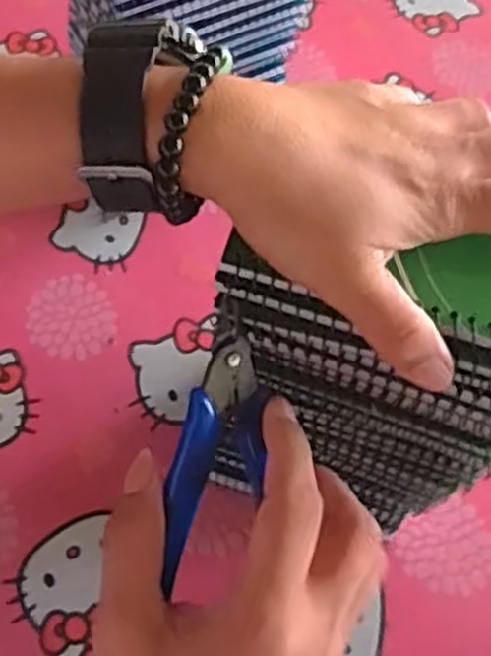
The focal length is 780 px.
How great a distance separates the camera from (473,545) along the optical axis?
51.7 cm

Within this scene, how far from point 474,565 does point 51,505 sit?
268 millimetres

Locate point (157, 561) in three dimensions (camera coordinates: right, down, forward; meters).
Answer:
(-0.029, 0.075, 0.260)

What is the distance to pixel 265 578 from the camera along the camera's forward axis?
24.5cm

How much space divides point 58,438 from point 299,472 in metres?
0.291

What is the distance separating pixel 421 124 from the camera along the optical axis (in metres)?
0.278

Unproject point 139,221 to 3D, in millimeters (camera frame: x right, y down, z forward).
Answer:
(-83, -84, 595)

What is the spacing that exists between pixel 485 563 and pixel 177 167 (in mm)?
378

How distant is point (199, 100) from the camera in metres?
0.238

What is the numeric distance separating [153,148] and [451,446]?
188 millimetres

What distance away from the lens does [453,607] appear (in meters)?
0.498

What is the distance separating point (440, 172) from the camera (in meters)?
0.267

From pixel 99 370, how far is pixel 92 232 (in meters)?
0.111

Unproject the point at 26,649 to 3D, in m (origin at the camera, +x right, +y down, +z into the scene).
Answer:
(-0.128, 0.184, 0.461)

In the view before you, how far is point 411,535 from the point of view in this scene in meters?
0.515

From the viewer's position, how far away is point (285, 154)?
0.242 metres

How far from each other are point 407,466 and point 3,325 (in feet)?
0.992

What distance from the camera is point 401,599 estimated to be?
0.496 meters
